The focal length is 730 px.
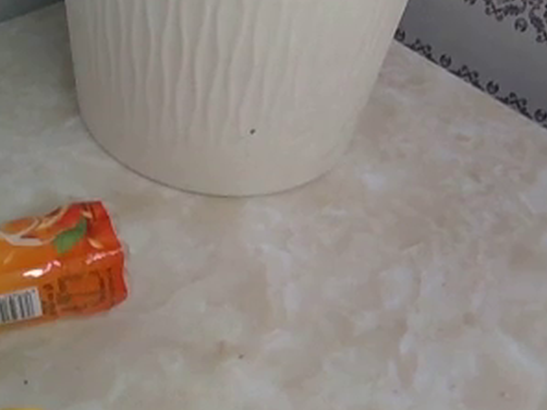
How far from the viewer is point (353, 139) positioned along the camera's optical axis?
1.954 ft

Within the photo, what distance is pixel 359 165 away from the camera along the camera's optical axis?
0.576m

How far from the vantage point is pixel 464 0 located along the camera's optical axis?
2.360 feet

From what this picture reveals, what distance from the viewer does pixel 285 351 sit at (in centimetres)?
44.6

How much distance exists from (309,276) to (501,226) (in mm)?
168

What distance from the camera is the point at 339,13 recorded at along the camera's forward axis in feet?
1.383

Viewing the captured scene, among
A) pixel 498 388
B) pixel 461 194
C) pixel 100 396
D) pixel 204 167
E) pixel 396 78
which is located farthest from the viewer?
pixel 396 78

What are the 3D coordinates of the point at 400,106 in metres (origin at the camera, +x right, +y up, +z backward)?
(0.113, 0.088, -0.639)

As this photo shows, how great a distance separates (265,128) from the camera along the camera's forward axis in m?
0.478

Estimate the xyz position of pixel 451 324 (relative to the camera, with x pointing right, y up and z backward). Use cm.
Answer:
(12.0, -8.0, -47.8)

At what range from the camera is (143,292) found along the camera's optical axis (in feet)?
1.514

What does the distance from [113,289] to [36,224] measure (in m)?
0.053

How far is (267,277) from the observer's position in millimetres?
483

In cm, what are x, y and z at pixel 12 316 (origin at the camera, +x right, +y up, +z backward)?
(-13.4, -5.8, -39.8)

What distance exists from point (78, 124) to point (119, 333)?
0.186 meters

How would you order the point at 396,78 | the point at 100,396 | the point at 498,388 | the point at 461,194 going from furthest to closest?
1. the point at 396,78
2. the point at 461,194
3. the point at 498,388
4. the point at 100,396

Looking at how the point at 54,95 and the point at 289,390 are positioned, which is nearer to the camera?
the point at 289,390

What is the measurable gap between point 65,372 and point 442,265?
0.257 metres

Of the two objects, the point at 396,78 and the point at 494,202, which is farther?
the point at 396,78

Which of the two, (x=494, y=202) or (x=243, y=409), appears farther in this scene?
(x=494, y=202)

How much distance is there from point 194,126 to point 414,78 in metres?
0.274

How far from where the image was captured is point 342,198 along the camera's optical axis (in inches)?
21.47

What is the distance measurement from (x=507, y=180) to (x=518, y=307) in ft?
0.445
